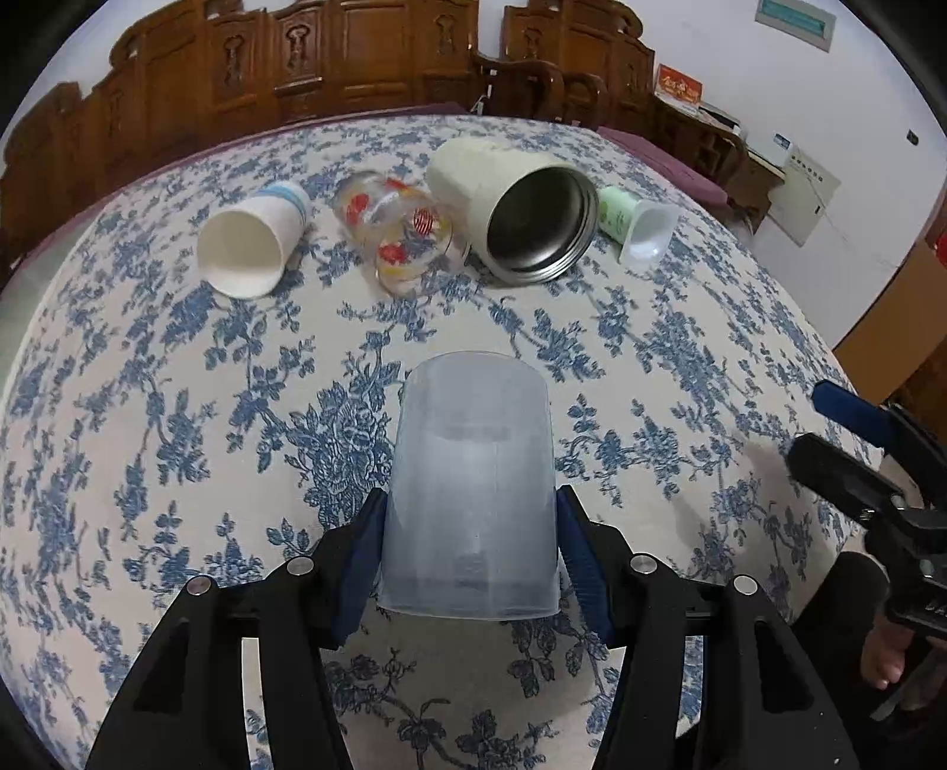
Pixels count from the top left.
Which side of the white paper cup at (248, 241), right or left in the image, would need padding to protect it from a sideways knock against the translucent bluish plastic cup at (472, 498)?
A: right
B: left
A: right
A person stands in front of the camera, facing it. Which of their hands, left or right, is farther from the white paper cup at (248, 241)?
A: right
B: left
B: left
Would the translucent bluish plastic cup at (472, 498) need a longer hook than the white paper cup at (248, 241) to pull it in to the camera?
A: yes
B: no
B: no
